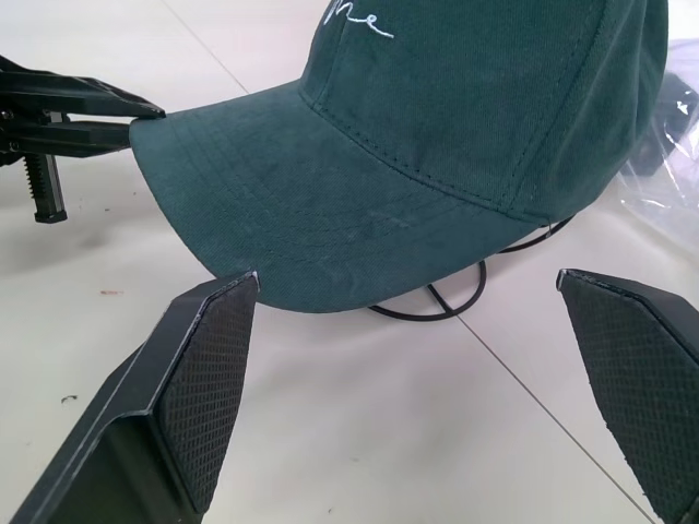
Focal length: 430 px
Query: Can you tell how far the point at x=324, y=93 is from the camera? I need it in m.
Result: The camera is 0.199m from the point at x=324, y=93.
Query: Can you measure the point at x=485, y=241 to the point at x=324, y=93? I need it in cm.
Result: Around 10.0cm, point to point.
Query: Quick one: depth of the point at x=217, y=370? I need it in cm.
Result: Estimated at 7.6cm.
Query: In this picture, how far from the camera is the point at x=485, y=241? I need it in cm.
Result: Around 17.0cm.
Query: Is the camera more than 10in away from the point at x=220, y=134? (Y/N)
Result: N
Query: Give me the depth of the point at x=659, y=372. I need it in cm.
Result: Somewhere near 7.0cm.
